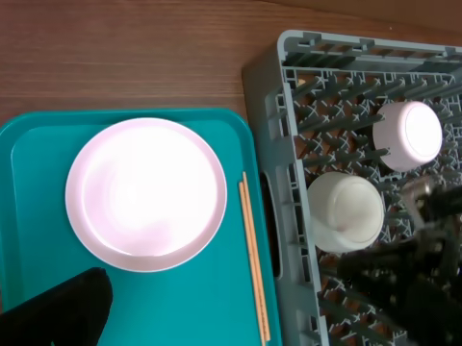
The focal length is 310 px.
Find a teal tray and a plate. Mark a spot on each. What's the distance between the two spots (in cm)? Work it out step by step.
Teal tray: pixel (186, 306), depth ≈ 39.9 cm
Plate: pixel (147, 195), depth ≈ 39.1 cm
Difference across the image ≈ 15.0 cm
Depth difference = 39.9 − 39.1 = 0.8 cm
Distance = √(difference across the image² + depth difference²) = √(15.0² + 0.8²) = 15.0 cm
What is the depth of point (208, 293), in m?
0.413
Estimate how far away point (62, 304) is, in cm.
7.3
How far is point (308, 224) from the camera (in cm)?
37.3
